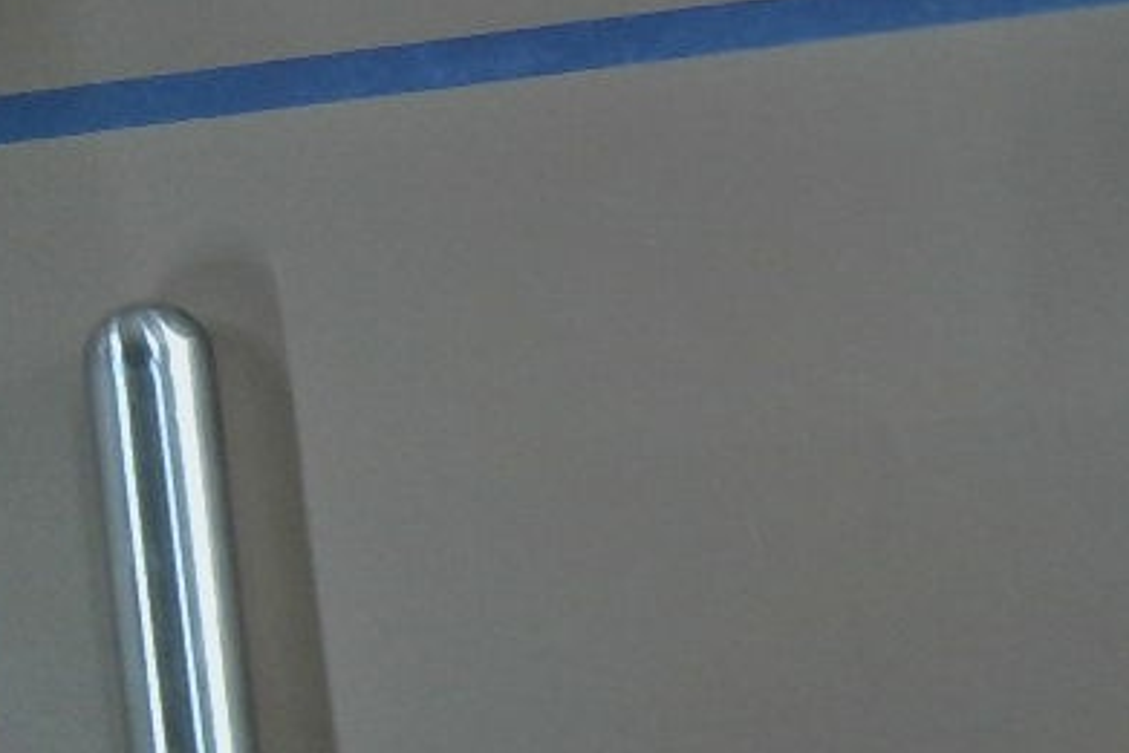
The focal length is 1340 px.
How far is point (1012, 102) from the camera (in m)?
0.259
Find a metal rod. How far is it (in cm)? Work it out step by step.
Pixel: (145, 362)
Endpoints: (128, 678), (243, 665)
Size in pixels = sqrt((243 - 128)^2 + (678 - 665)^2) = 116 px
Actual size ≈ 2.2 cm
Depth = focal length * actual size / size in pixels = 1340 * 2.2 / 116 = 25.4 cm
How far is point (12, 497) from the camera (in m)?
0.282
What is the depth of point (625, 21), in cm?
26.6
